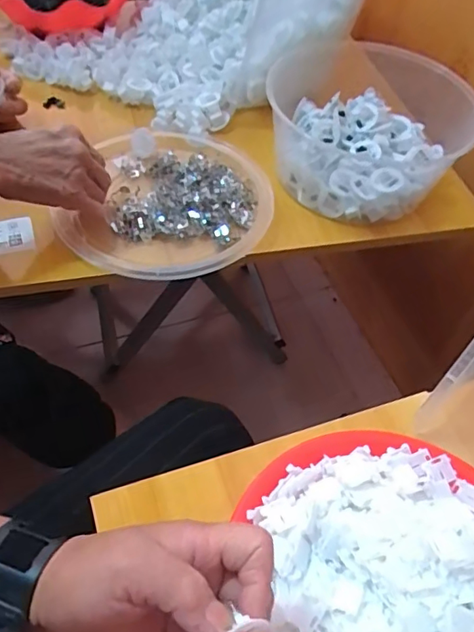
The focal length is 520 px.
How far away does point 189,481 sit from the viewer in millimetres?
406

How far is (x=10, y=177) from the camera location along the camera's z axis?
458 mm

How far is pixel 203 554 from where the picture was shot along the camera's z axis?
0.254 m

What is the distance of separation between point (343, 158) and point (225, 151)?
0.486 ft

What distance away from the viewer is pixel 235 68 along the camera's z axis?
0.713 m

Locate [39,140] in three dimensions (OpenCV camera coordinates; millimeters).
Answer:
(-179, -158, 472)

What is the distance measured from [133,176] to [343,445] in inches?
15.55

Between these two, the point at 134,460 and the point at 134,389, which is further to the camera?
the point at 134,389

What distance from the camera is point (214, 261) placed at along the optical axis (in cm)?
52.6

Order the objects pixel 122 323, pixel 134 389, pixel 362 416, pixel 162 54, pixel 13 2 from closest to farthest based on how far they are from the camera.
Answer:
pixel 362 416 → pixel 13 2 → pixel 162 54 → pixel 134 389 → pixel 122 323

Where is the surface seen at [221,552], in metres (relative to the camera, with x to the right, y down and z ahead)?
(-0.008, 0.119, 0.256)

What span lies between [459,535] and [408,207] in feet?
1.240

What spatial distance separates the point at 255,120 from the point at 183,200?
8.45 inches

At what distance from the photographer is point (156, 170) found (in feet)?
2.031

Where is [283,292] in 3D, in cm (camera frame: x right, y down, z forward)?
(10.8, -5.5, 123.0)

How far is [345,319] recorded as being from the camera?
48.14 inches

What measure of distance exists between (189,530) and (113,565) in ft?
0.144

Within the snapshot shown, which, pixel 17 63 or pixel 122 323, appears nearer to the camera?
pixel 17 63

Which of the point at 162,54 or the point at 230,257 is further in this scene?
the point at 162,54

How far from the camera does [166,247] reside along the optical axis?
55.0cm

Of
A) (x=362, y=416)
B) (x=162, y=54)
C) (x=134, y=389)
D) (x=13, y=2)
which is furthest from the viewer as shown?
(x=134, y=389)

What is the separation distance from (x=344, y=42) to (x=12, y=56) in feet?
1.509

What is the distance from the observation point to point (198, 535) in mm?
259
